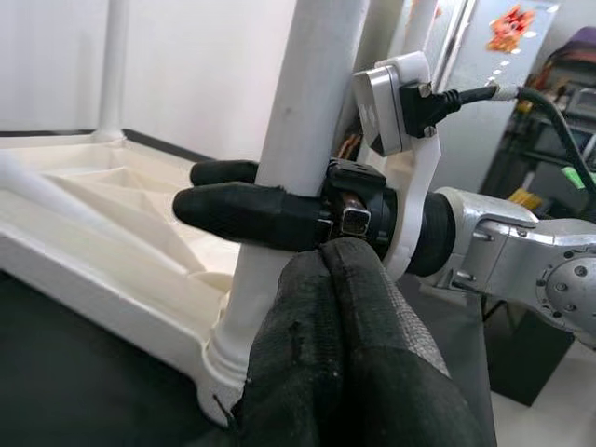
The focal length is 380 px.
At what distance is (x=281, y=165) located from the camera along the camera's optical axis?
162 mm

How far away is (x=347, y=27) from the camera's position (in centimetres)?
14.9

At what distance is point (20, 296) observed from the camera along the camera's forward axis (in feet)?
0.808

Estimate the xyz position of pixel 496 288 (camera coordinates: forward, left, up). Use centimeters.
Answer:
(21.0, -10.6, -3.6)

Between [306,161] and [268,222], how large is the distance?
30mm

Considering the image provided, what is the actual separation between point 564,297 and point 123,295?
24.8 centimetres

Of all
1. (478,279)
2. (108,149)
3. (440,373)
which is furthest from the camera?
(108,149)

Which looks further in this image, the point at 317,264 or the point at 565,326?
the point at 565,326

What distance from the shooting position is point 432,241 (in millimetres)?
197

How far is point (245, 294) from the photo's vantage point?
0.177m

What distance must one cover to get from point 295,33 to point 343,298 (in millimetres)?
124

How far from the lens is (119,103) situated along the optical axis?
1.902ft

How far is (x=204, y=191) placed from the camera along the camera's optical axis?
160 millimetres

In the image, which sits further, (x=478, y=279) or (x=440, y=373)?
(x=478, y=279)

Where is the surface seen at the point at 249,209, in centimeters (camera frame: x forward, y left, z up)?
(15.7, 2.2, 0.5)

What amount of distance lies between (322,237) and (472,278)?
100 millimetres

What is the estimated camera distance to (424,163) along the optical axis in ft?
0.567

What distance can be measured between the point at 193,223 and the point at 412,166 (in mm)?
101

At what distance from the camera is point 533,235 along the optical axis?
20.2 cm

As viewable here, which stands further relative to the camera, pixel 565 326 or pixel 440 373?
pixel 565 326

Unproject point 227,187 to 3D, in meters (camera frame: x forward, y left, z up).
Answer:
(0.160, 0.032, 0.014)

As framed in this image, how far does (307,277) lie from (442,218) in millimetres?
146

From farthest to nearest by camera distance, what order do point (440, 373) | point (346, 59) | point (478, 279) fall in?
1. point (478, 279)
2. point (346, 59)
3. point (440, 373)
